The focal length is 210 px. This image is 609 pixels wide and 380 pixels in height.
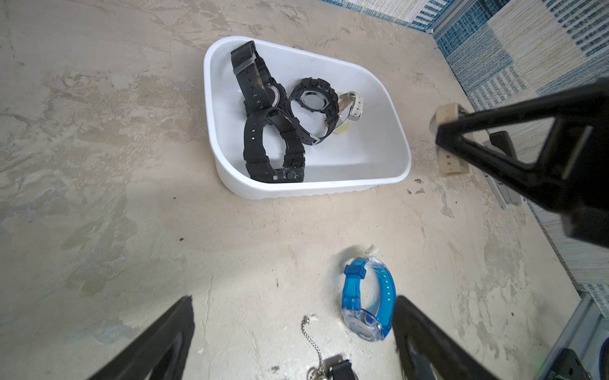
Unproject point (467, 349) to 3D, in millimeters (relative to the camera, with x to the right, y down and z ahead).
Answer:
(230, 205, 281)

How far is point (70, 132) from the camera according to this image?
19.0 centimetres

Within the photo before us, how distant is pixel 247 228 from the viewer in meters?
0.22

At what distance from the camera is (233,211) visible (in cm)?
22.2

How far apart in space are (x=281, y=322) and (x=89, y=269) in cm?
16.4

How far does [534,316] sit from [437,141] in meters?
0.42

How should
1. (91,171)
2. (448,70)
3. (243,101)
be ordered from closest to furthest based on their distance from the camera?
(91,171) < (243,101) < (448,70)

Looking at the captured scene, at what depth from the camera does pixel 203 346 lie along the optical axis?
0.574 feet

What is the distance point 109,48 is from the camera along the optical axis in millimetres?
231

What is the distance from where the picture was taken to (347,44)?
1.404 ft

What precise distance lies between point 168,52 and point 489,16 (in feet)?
2.45

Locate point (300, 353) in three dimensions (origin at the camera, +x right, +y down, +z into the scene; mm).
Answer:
(6, 151, 201)

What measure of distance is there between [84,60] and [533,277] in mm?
744

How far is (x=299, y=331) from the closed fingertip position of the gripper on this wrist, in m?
0.14

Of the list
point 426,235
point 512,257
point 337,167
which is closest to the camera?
point 337,167

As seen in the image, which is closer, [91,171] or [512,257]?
[91,171]

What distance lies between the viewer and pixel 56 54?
0.681 ft

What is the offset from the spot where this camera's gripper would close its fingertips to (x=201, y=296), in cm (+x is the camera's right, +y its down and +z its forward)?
(-8.1, 4.1, 9.1)

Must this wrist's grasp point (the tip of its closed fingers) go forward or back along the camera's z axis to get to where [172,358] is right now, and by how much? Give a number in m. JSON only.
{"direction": "back", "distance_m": 0.019}

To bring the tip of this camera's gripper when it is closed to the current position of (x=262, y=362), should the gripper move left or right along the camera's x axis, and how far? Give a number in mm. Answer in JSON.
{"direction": "left", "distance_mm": 28}

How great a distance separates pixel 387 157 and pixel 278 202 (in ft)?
0.54

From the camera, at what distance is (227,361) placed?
0.18 meters

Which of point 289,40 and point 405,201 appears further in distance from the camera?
point 289,40

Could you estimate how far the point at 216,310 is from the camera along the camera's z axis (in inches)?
7.37

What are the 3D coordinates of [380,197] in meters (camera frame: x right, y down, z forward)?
(0.126, 0.018, 0.312)

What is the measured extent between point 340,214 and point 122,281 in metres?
0.23
